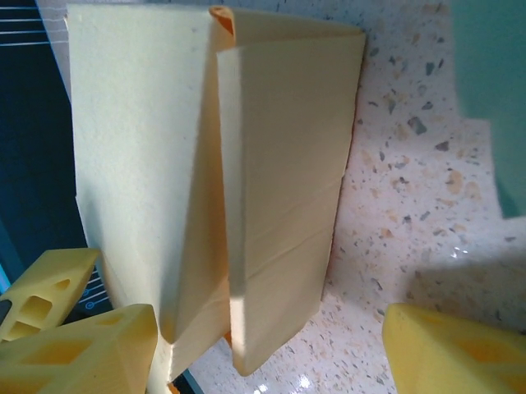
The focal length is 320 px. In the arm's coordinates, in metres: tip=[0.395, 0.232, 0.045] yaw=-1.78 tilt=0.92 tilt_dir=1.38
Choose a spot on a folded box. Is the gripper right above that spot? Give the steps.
Folded box: at (279, 163)
Going straight down, the gripper lands at: (269, 319)
Offset right in the picture ≈ 0.000 m
Offset up in the picture ≈ 0.047 m
Picture right, in the arm's axes = (cos(yaw), sin(yaw)) = (cos(-1.78), sin(-1.78)) = (-0.208, -0.978)
Picture up, in the arm's axes = (-sin(yaw), cos(yaw)) = (0.978, -0.208)
Move = offset right × picture right + offset up × picture up = 0.000 × (-0.208, -0.978) + 0.047 × (0.978, -0.208) = (0.046, -0.010) m
New position = tip + move = (0.395, 0.232) + (0.046, -0.010) = (0.441, 0.222) m
Length of the move = √(0.046² + (-0.010)²) = 0.047 m
Lined up (within 0.02 m)? 0.047 ≥ 0.02, so no
